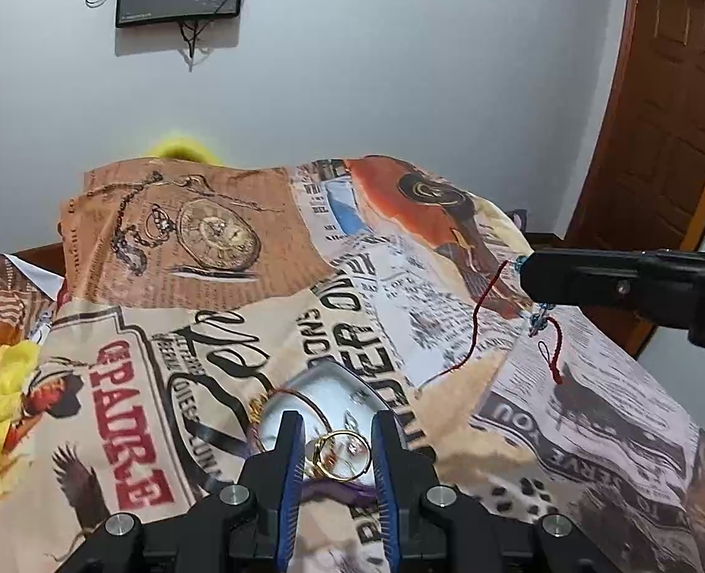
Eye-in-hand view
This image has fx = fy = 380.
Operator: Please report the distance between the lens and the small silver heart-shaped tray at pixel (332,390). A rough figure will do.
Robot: 26 cm.
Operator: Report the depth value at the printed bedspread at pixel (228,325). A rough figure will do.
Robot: 37 cm.
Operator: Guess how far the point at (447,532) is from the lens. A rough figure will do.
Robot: 7 cm.
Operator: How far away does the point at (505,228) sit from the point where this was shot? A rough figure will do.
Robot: 71 cm.
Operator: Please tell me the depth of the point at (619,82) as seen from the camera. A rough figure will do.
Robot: 149 cm.
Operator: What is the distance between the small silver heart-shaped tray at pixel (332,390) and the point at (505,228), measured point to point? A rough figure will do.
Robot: 58 cm.
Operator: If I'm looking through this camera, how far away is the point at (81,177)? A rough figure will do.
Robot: 107 cm.
